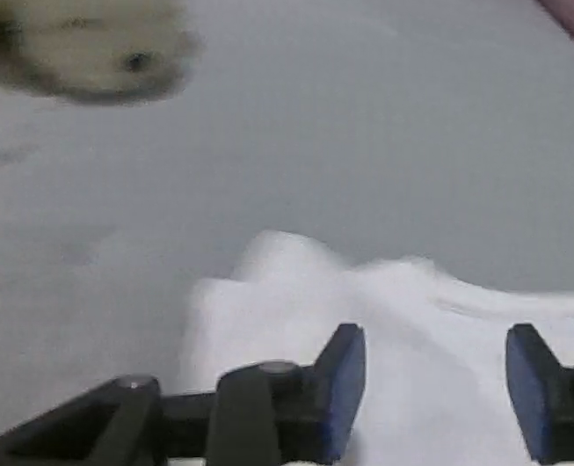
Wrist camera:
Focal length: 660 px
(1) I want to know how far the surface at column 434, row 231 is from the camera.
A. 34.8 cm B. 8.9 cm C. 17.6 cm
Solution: A. 34.8 cm
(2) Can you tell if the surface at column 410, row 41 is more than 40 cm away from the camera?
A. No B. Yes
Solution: B. Yes
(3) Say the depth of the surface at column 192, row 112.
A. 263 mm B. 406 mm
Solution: B. 406 mm
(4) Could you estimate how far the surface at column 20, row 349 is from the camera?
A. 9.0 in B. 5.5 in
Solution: A. 9.0 in
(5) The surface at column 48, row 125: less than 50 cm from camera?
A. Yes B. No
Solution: A. Yes
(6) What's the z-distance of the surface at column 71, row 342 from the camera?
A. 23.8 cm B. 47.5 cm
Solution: A. 23.8 cm
